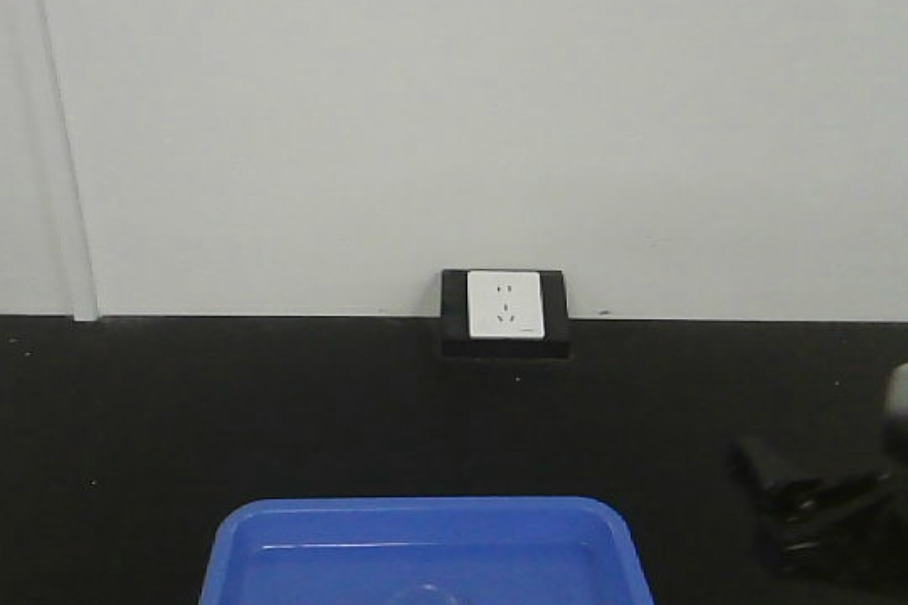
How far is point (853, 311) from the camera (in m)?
1.020
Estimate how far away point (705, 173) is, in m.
0.950
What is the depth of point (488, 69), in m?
0.900
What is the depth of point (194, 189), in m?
0.959
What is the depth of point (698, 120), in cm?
92.3
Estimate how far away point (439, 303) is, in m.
1.018
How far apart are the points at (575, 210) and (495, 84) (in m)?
0.178
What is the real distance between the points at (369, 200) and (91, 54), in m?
0.343
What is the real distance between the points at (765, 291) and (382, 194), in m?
0.487
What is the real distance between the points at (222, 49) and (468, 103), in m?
0.272
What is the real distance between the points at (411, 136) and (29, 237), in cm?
48.0
